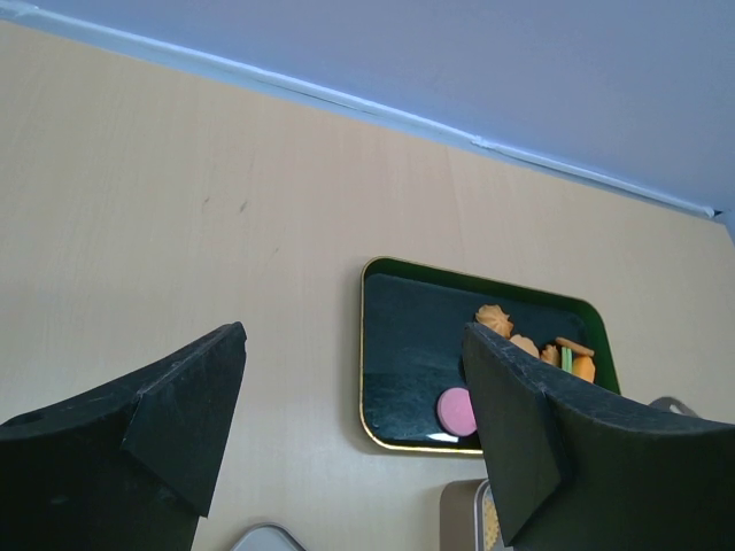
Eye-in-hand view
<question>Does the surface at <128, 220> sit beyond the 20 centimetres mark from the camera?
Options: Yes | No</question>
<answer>Yes</answer>
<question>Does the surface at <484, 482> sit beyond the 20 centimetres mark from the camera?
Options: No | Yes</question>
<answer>Yes</answer>
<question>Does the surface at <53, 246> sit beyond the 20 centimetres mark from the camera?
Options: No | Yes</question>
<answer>Yes</answer>
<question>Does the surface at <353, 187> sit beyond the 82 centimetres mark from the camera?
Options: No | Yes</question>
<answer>No</answer>
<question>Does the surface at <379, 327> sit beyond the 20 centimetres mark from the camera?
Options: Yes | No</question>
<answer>Yes</answer>
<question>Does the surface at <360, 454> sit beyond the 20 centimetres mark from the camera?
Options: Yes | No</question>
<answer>Yes</answer>
